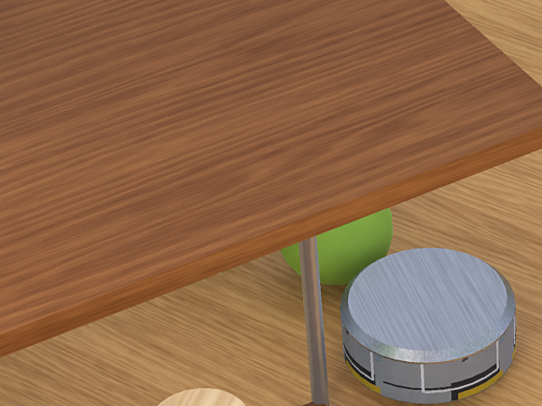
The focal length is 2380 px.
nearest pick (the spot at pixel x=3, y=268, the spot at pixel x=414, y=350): spot at pixel x=3, y=268
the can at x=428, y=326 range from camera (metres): 1.137
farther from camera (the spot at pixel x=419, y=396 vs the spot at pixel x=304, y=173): spot at pixel x=419, y=396
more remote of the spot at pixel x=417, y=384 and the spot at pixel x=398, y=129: spot at pixel x=417, y=384
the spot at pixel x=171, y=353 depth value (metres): 1.188
